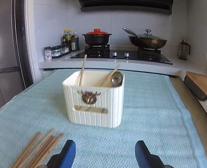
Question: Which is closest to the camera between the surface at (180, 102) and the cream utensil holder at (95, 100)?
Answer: The cream utensil holder at (95, 100).

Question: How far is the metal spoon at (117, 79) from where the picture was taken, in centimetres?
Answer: 41.7 cm.

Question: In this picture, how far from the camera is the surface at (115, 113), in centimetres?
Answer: 34.0 cm.

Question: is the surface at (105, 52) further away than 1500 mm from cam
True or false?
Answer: False.

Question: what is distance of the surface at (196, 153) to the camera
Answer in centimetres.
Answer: 24.5 cm.

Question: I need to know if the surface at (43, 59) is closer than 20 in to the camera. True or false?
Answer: False.

